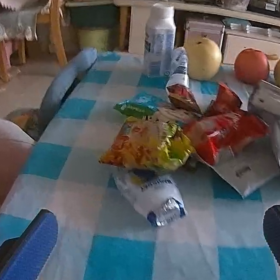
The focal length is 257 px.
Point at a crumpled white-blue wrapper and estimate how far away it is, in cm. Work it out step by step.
Location: (151, 196)
Edge pixels: (130, 204), (171, 178)
Size in the image = √((171 − 130)² + (204 − 178)²) = 49 px
Physical size ≈ 4.6 cm
Distance = focal length × physical size ÷ size in the image = 257 × 4.6 ÷ 49 = 24.1 cm
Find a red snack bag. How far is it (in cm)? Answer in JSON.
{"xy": [226, 129], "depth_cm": 27.5}
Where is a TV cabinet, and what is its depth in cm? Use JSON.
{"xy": [248, 28], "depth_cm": 134.9}
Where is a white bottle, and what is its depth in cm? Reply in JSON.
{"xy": [159, 41], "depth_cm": 42.4}
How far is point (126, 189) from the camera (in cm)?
23.7
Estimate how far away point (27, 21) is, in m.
1.13
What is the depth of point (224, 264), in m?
0.20
